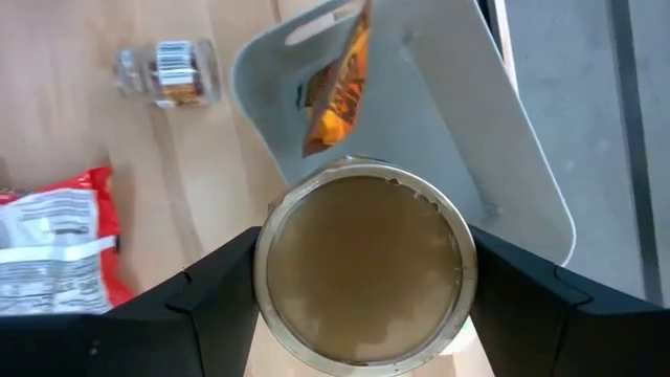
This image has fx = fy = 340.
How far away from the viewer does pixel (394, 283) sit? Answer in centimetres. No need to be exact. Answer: 9 cm.
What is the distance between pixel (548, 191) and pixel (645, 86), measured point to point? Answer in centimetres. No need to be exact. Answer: 158 cm.
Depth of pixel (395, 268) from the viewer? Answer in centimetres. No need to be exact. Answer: 9 cm.
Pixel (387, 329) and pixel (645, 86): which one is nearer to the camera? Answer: Pixel (387, 329).
